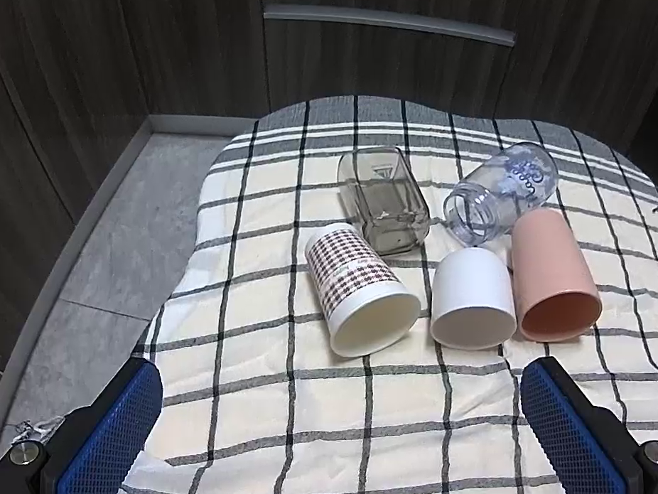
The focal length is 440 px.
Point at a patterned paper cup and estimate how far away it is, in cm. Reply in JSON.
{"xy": [367, 308], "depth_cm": 30.9}
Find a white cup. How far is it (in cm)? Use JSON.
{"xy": [474, 314], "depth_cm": 30.9}
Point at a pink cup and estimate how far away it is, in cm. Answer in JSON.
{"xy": [549, 256], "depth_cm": 33.4}
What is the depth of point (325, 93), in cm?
108.4
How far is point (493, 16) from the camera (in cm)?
85.2
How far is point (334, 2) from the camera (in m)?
0.885
